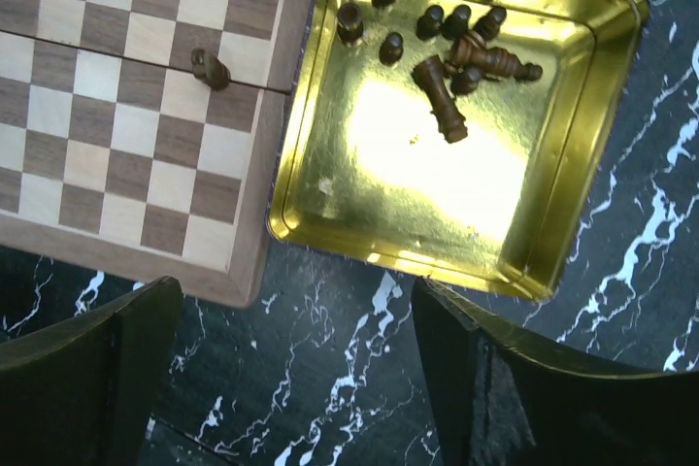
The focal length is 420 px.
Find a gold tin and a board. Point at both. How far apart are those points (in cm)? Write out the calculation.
Gold tin: at (455, 213), depth ≈ 28.0 cm
Board: at (83, 160), depth ≈ 28.2 cm
Difference in the image plane ≈ 25.2 cm
Depth difference = 28.2 - 28.0 = 0.2 cm
Total distance = √(difference in the image plane² + depth difference²) = √(25.2² + 0.2²) = 25.2 cm
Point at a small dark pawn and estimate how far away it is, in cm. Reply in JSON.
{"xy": [392, 43], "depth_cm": 24.4}
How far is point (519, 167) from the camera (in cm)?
27.2
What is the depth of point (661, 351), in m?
0.284
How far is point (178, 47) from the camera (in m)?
0.263
